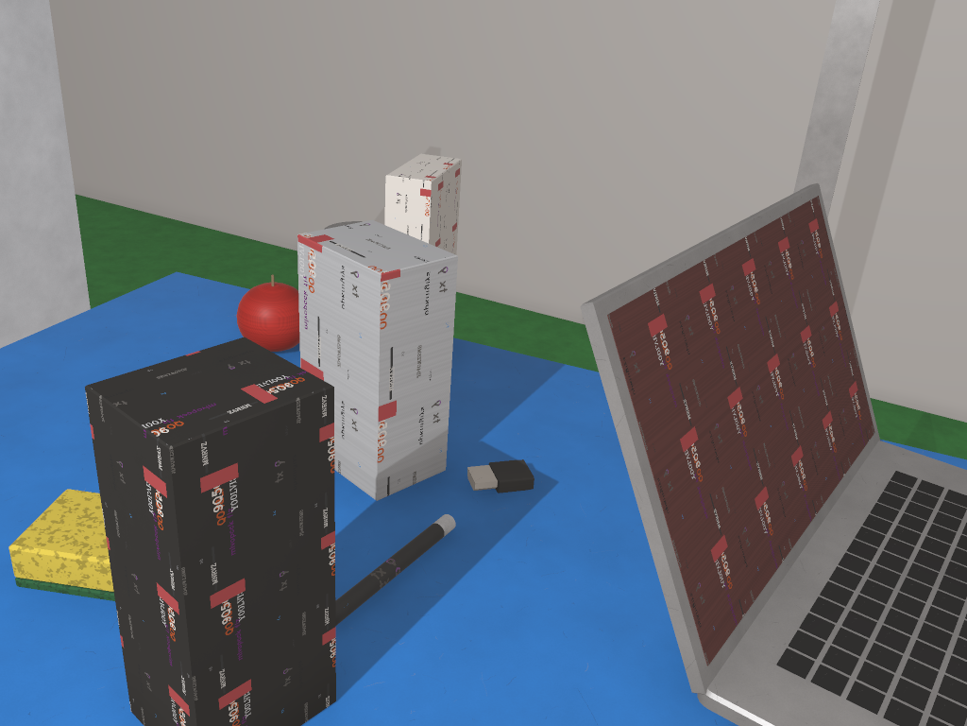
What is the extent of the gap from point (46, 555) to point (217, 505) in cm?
21.6

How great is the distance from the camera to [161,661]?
400 millimetres

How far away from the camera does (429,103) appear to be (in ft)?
10.59

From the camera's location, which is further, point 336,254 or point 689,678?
point 336,254

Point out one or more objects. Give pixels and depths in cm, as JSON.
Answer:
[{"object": "box", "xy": [221, 535], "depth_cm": 36.5}, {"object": "marker", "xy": [392, 567], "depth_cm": 54.9}]

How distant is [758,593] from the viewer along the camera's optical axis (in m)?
0.53

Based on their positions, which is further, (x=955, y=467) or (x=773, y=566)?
(x=955, y=467)

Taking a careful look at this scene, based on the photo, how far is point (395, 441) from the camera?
24.35 inches

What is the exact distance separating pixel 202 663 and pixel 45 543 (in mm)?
191

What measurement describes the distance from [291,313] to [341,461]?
0.20 metres

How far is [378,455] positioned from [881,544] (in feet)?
1.13

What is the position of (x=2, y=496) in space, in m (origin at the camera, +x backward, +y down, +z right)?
(-0.604, 0.090, -0.324)

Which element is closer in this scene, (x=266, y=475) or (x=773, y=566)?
(x=266, y=475)

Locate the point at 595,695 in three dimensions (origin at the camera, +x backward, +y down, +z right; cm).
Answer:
(-48.1, 17.8, 6.0)

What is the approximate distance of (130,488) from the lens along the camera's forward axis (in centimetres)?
36.7

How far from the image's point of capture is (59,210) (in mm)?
1012

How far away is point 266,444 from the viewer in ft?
1.20

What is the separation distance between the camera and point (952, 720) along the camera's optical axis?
0.47 meters
